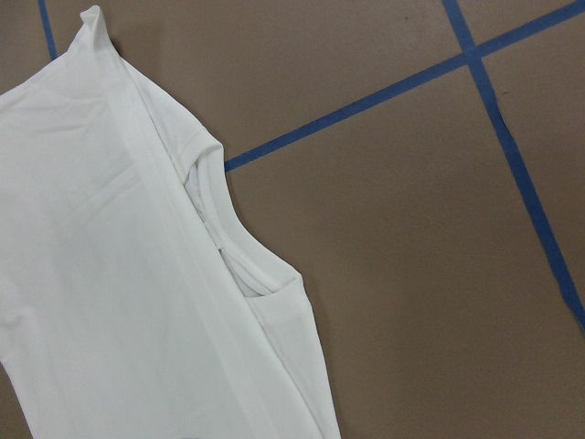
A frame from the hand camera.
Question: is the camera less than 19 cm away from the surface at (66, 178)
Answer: no

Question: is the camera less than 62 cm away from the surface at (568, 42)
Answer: yes

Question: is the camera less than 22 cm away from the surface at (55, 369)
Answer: no

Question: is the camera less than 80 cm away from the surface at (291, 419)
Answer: yes

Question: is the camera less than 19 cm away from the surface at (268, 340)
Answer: no

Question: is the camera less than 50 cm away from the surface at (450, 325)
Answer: yes

